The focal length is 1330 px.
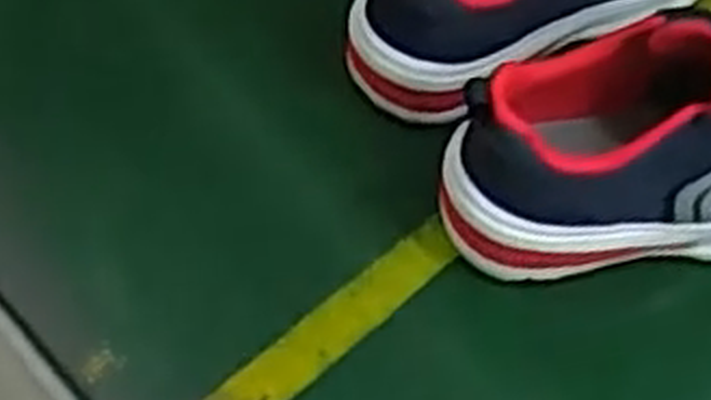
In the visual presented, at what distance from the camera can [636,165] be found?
0.543 m

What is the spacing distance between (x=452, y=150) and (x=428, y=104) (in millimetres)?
45

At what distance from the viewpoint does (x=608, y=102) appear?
593 mm

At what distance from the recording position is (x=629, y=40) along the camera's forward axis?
55.8 cm

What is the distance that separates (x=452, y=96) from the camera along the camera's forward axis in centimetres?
61.8

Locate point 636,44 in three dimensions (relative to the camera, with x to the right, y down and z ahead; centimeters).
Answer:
(12.0, -6.7, 55.9)

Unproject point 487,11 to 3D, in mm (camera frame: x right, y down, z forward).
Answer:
(59, -85, 593)

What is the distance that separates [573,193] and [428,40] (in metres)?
0.098

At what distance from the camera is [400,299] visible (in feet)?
1.967

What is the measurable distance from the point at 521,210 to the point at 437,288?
2.39 inches

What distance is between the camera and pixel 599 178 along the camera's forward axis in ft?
1.798

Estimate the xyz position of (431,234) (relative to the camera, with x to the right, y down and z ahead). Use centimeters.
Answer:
(3.5, 1.6, 60.5)

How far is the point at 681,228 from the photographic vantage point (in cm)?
57.6

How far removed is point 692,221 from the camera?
1.876 ft

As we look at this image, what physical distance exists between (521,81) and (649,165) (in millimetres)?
67

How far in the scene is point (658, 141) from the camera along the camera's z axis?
53.6cm
